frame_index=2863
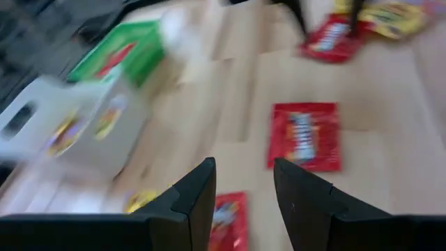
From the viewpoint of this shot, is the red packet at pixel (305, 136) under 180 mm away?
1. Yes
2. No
2
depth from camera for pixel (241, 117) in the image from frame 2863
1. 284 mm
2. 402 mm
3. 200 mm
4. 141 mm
1
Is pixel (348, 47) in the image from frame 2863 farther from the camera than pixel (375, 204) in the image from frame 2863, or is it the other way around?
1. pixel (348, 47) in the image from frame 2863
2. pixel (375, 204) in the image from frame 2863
1
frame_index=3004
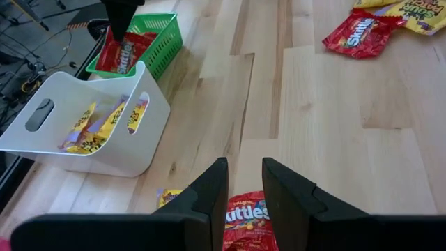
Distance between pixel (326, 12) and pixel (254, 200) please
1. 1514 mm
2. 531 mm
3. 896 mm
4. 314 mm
4
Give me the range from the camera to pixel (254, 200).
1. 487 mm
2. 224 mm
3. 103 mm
2
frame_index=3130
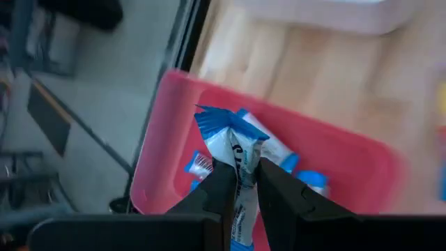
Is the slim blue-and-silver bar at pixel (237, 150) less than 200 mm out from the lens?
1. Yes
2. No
1
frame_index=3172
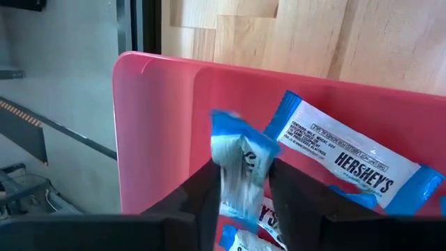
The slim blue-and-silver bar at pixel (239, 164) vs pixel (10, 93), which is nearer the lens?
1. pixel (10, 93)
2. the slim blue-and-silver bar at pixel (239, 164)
2
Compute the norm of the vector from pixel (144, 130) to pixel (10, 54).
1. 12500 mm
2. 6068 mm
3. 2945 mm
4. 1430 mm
3
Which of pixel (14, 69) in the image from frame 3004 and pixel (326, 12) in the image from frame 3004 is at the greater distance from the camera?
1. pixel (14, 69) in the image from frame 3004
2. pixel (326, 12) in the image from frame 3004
1
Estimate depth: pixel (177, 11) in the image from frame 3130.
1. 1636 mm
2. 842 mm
1
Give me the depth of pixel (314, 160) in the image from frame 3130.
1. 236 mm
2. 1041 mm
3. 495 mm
1
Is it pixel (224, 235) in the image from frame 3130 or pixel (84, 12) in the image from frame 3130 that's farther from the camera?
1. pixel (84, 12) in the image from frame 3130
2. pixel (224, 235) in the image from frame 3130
1
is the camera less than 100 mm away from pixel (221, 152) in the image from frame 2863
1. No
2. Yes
1
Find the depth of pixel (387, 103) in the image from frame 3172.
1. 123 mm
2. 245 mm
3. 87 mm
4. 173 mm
1
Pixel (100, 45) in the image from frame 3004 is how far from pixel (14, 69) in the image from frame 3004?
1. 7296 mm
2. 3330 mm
2
